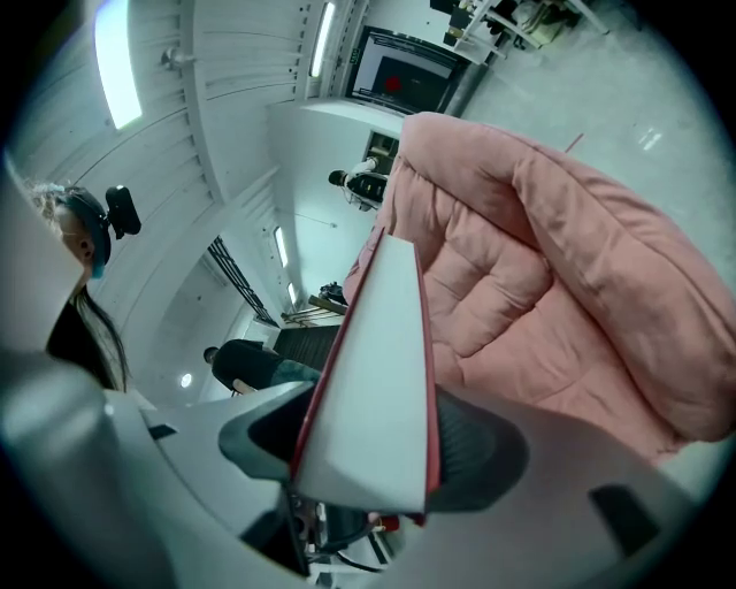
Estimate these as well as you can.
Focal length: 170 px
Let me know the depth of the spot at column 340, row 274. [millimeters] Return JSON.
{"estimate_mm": 4303}

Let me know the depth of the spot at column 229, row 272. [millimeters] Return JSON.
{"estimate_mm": 3241}

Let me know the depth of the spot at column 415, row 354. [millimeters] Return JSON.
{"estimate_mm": 97}

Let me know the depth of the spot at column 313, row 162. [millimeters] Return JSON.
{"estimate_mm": 2103}

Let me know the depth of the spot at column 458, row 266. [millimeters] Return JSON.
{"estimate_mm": 413}

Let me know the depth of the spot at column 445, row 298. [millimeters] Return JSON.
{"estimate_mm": 464}

